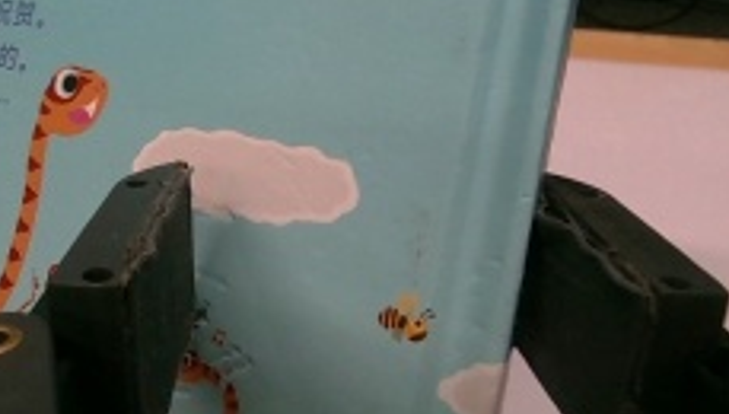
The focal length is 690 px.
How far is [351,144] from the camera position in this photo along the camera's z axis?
99 mm

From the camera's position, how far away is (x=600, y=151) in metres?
0.367

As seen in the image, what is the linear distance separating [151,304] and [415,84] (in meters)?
0.047

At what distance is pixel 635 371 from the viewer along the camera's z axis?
0.075m

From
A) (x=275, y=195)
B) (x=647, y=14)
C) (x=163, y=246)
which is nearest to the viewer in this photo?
(x=163, y=246)

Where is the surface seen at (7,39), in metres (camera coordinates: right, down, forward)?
(-0.076, -0.036, 0.139)

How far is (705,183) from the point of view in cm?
34.5

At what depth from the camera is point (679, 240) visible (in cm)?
31.7

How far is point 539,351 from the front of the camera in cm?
9.3

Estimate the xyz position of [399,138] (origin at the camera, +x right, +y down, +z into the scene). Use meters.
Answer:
(0.005, -0.010, 0.097)

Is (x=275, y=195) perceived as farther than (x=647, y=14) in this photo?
No

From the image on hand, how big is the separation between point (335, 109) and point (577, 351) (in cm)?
4.6

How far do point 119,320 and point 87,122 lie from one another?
70mm

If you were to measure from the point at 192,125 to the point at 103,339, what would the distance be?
5.3 centimetres

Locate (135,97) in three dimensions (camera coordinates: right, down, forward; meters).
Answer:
(-0.041, -0.020, 0.121)

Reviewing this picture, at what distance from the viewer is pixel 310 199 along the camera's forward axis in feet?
0.330

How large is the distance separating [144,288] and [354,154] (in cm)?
3.8

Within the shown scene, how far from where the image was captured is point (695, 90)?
1.333 ft

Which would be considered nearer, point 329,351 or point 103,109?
point 329,351

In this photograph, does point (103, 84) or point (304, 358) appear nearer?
point (304, 358)

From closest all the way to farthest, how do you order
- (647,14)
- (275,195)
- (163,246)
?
(163,246)
(275,195)
(647,14)

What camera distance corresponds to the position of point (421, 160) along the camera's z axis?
0.096 metres

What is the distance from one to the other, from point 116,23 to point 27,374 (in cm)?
8.4
